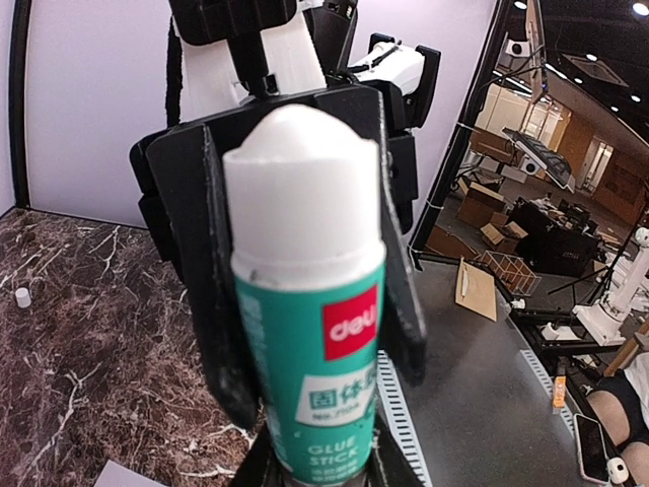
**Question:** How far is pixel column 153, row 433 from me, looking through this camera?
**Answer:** 33.7 cm

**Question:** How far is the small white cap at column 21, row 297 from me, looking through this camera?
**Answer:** 40.3 cm

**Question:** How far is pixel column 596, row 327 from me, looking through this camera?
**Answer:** 71.6 cm

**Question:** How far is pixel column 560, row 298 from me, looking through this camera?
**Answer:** 272.6 cm

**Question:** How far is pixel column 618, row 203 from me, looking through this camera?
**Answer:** 382.2 cm

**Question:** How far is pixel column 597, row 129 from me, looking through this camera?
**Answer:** 401.0 cm

